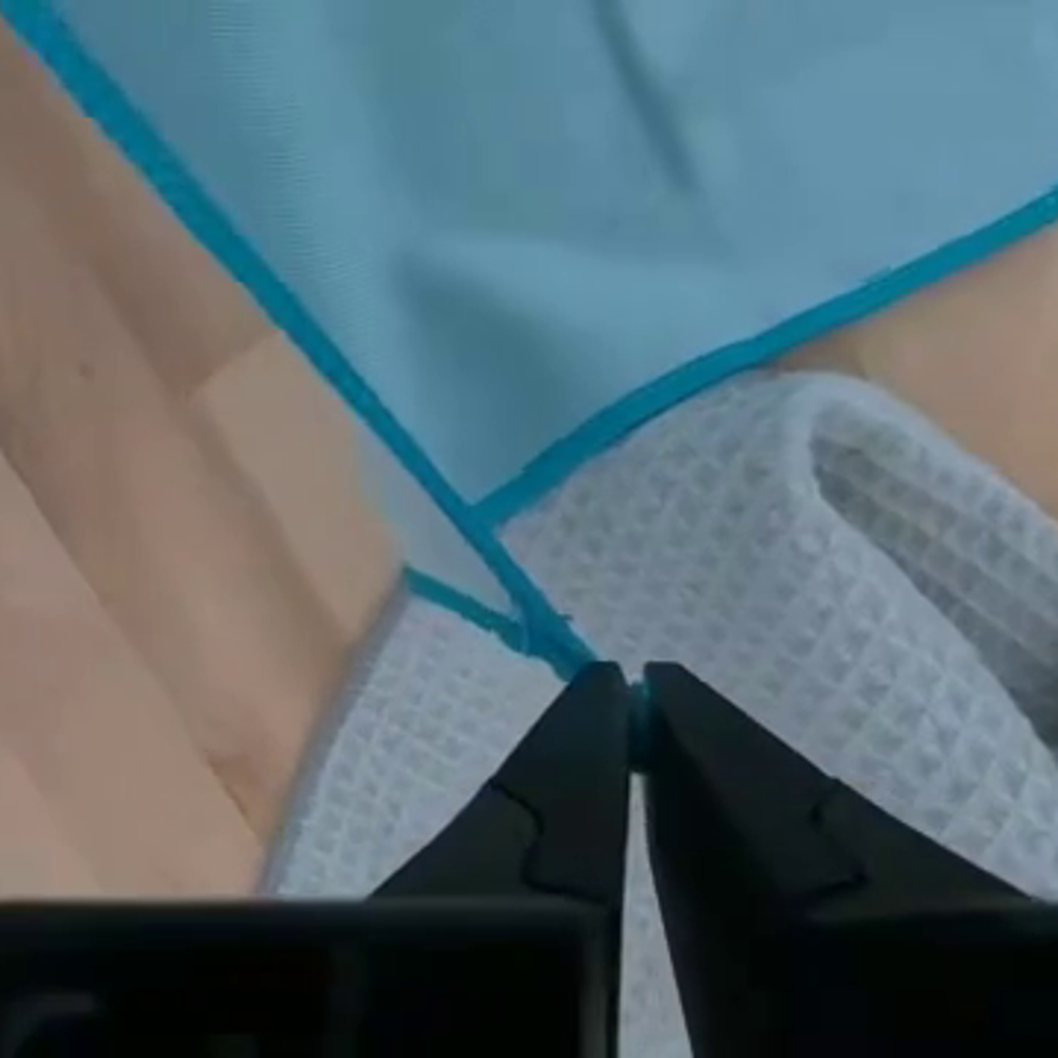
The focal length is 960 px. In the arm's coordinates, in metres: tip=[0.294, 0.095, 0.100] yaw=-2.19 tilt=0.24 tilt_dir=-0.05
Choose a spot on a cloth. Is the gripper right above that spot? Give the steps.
Cloth: pixel (786, 545)
Going straight down, the gripper lands at: (658, 559)
Error right in the image ~ 0.023 m
Error up in the image ~ 0.007 m
Image right, in the arm's axes = (cos(yaw), sin(yaw)) = (cos(-2.19), sin(-2.19)) = (-0.580, -0.814)
Image up, in the arm's axes = (-sin(yaw), cos(yaw)) = (0.814, -0.580)
Move = error right * image right + error up * image up = 0.023 * (-0.580, -0.814) + 0.007 * (0.814, -0.580) = (-0.008, -0.023) m
Target = tip + move = (0.294, 0.095) + (-0.008, -0.023) = (0.286, 0.072) m
Length of the move = sqrt((-0.008)**2 + (-0.023)**2) = 0.024 m
Lined up (within 0.02 m)? 0.024 >= 0.02, so no
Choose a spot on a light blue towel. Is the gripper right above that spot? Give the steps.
Light blue towel: pixel (551, 201)
Going straight down, the gripper lands at: (658, 559)
Error right in the image ~ -0.026 m
Error up in the image ~ 0.076 m
Image right, in the arm's axes = (cos(yaw), sin(yaw)) = (cos(-2.19), sin(-2.19)) = (-0.580, -0.814)
Image up, in the arm's axes = (-sin(yaw), cos(yaw)) = (0.814, -0.580)
Move = error right * image right + error up * image up = -0.026 * (-0.580, -0.814) + 0.076 * (0.814, -0.580) = (0.077, -0.023) m
Target = tip + move = (0.294, 0.095) + (0.077, -0.023) = (0.371, 0.072) m
Length of the move = sqrt(0.077**2 + (-0.023)**2) = 0.080 m
Lined up (within 0.02 m)? 0.080 >= 0.02, so no
